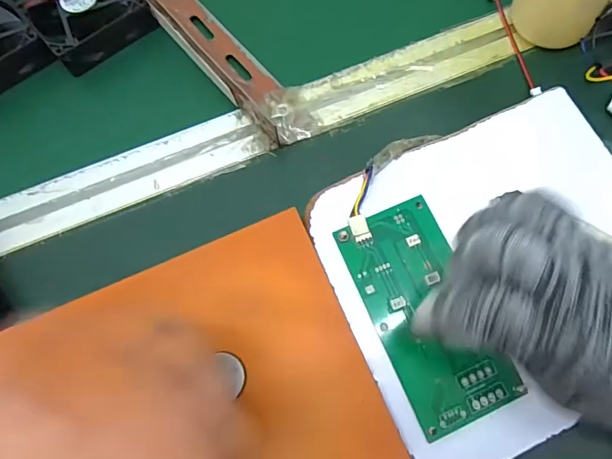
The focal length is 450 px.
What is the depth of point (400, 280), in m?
0.27
